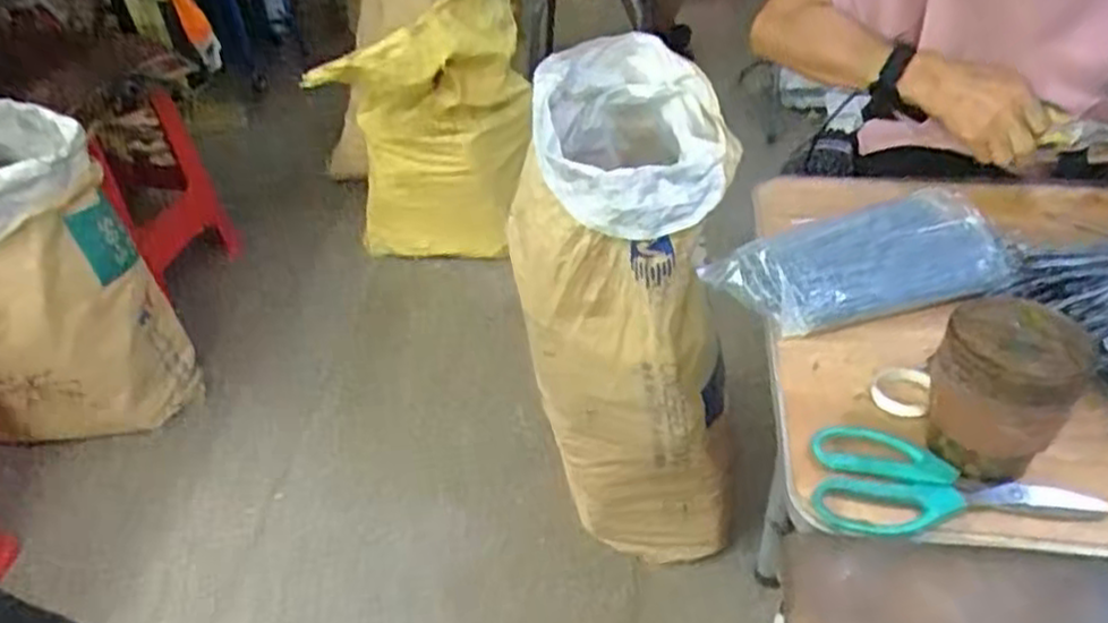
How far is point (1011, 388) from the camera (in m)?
0.531
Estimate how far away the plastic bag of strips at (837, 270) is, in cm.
74.2
